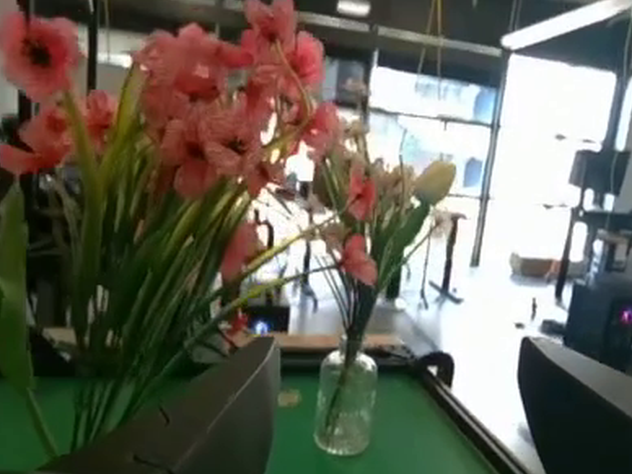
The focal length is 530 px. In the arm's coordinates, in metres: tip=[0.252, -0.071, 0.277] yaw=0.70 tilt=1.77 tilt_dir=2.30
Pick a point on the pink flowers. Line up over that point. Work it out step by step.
Pink flowers: at (171, 100)
Going straight down, the gripper lands: below the image
Gap right in the image ≈ -0.102 m
Gap up in the image ≈ 0.126 m
Image right, in the arm's axes = (cos(yaw), sin(yaw)) = (cos(0.70), sin(0.70)) = (0.765, 0.644)
Image up, in the arm's axes = (-sin(yaw), cos(yaw)) = (-0.644, 0.765)
Move = gap right × image right + gap up × image up = -0.102 × (0.765, 0.644) + 0.126 × (-0.644, 0.765) = (-0.159, 0.031) m
Goal = tip + move = (0.252, -0.071) + (-0.159, 0.031) = (0.093, -0.040) m
Length of the move = √((-0.159)² + 0.031²) = 0.162 m
Lined up before moving (within 0.02 m)? 0.162 ≥ 0.02, so no
